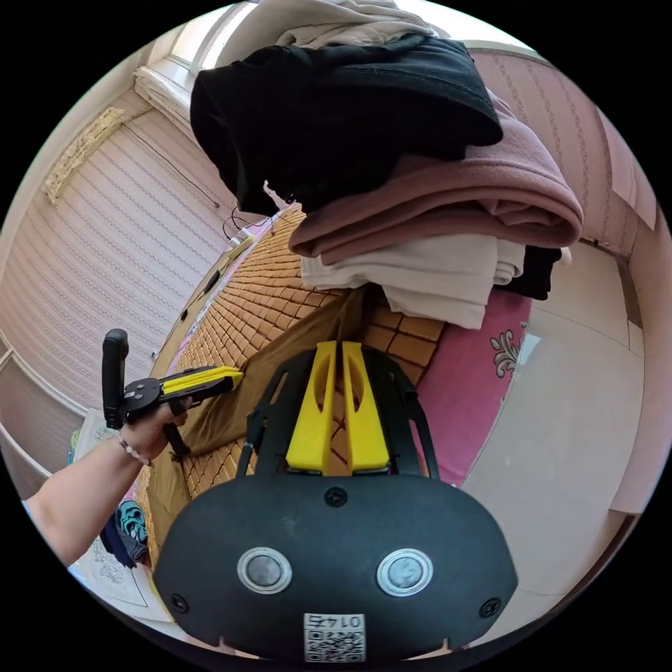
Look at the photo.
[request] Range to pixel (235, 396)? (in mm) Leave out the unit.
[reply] 286
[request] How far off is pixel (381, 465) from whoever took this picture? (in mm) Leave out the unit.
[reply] 57
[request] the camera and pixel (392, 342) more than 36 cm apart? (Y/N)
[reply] N
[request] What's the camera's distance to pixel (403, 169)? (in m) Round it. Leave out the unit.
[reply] 0.10
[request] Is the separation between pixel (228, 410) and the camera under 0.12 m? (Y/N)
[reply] N
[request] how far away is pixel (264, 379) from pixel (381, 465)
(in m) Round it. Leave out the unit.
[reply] 0.23
